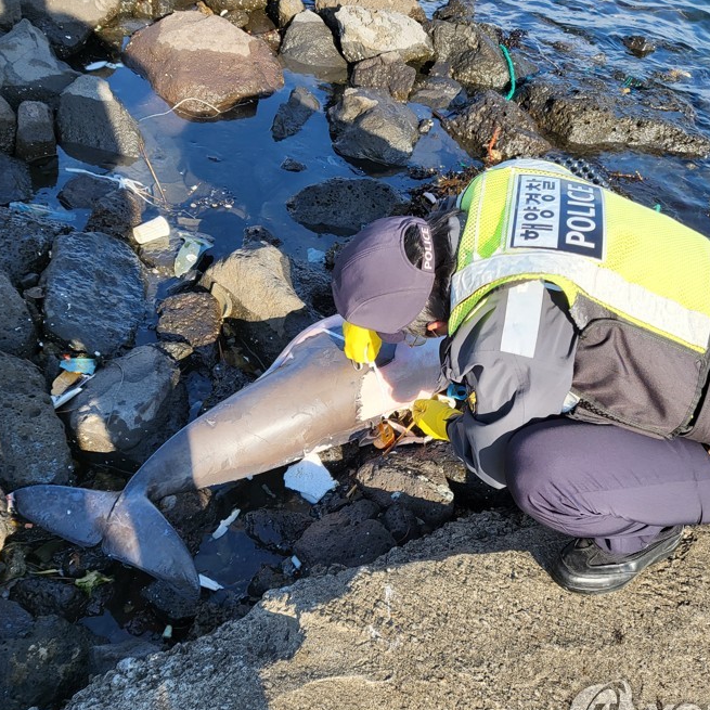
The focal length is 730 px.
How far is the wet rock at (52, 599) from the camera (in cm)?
363.3
